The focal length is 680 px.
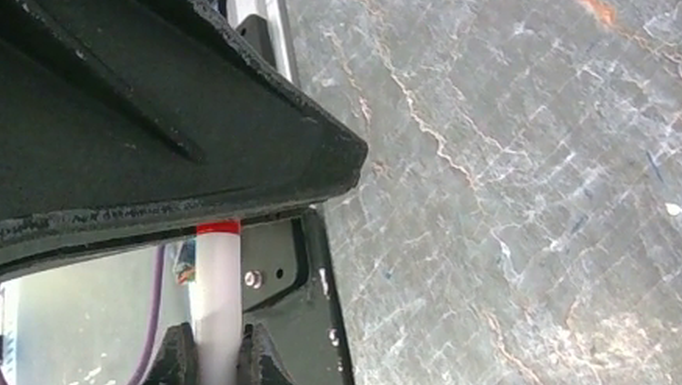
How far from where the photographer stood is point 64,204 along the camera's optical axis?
105 millimetres

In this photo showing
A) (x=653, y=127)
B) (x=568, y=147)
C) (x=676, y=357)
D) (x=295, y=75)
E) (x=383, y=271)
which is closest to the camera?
(x=676, y=357)

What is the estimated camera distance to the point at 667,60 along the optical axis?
27.2cm

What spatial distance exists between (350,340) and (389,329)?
0.084 feet

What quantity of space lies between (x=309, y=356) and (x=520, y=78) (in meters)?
0.172

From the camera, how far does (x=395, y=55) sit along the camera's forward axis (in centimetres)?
37.3

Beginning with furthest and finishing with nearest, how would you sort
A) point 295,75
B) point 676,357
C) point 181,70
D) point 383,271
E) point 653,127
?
point 295,75 → point 383,271 → point 653,127 → point 676,357 → point 181,70

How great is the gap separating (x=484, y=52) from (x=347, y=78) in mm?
90

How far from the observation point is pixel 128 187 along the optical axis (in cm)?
11.3

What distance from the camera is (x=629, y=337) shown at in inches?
10.00

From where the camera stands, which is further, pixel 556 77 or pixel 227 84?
pixel 556 77

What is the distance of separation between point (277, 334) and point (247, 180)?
27.3cm

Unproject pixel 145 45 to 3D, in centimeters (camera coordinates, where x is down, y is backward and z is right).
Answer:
(-2.7, -12.2, -3.6)

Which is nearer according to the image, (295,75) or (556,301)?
(556,301)

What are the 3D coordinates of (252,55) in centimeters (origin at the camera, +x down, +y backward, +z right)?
(-2.6, -13.3, -1.8)

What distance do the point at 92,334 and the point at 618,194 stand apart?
17.27 inches

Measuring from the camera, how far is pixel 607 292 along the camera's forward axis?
26.4cm

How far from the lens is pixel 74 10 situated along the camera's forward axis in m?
0.116

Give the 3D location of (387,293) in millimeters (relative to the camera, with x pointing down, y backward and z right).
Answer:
(50, -337, 22)

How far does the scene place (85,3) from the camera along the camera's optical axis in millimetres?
117

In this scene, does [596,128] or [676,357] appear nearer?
[676,357]

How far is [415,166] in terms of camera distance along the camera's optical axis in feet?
1.130

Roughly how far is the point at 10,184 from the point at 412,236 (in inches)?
9.84
